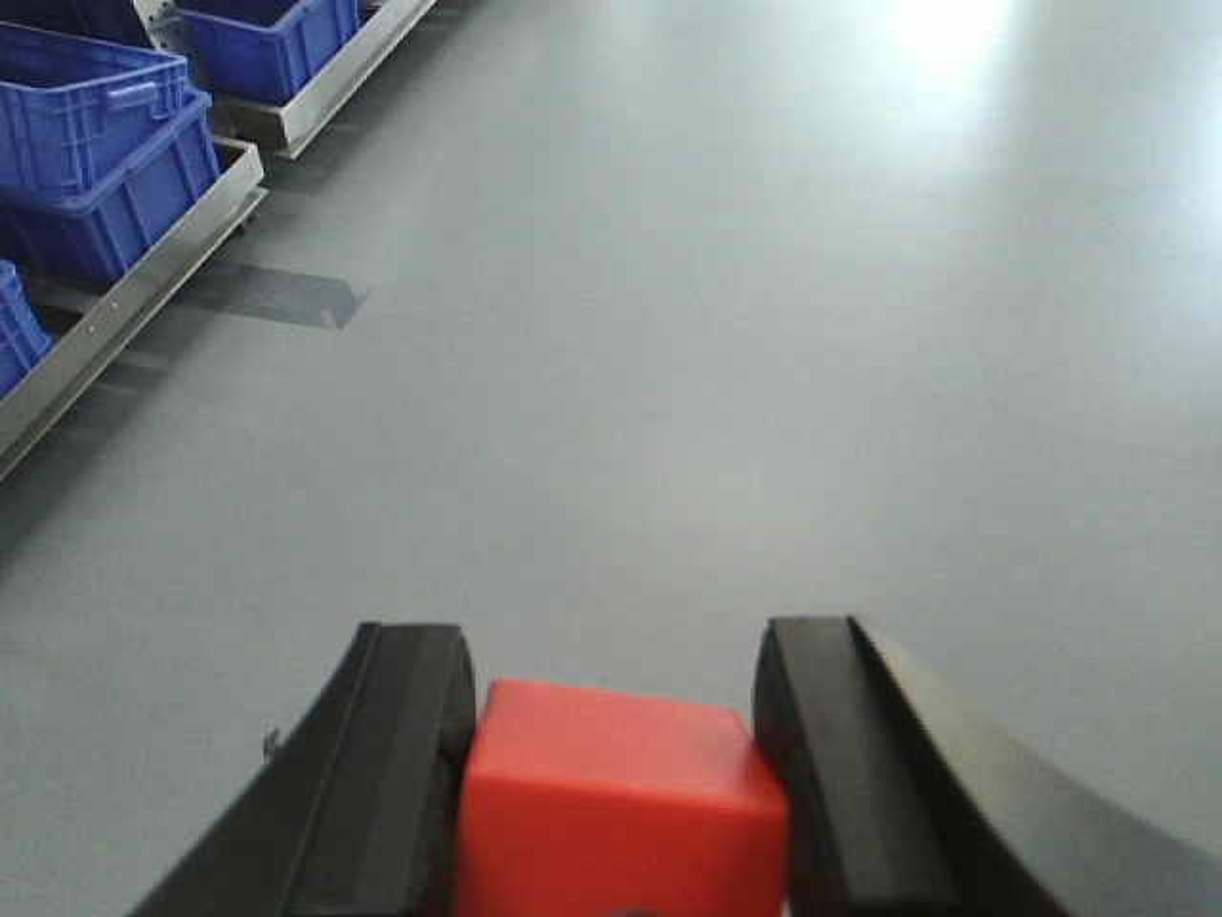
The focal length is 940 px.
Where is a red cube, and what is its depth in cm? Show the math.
Location: (608, 803)
Endpoints: (463, 798), (785, 798)
Apparent span = 785 − 463 = 322 px
True span ≈ 3.4 cm
Depth = focal length × true span / apparent span = 940 × 3.4 / 322 = 9.9 cm
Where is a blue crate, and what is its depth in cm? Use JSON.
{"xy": [260, 48], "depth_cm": 181.8}
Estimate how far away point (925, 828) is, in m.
0.089
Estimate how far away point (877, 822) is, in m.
0.089
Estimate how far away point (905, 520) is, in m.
1.314
